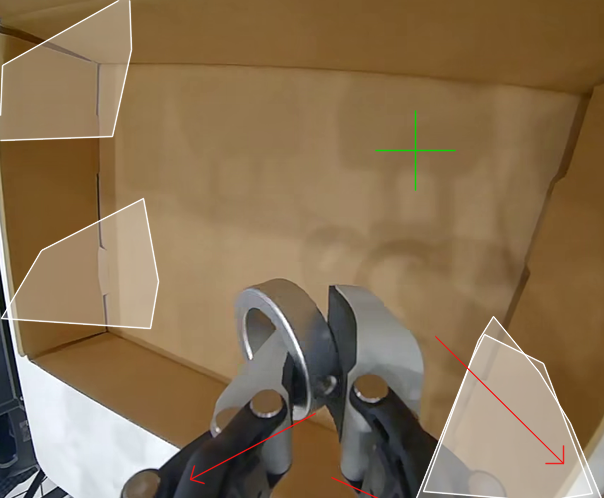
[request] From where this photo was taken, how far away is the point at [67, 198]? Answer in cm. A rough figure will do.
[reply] About 25 cm.
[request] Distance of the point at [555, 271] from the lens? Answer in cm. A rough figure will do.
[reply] About 14 cm.
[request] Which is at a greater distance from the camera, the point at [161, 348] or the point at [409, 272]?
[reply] The point at [161, 348].
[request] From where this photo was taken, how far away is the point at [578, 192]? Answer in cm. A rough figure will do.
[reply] About 13 cm.
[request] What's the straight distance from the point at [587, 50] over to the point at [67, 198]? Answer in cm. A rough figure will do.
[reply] About 29 cm.
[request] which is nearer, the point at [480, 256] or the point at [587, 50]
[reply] The point at [587, 50].
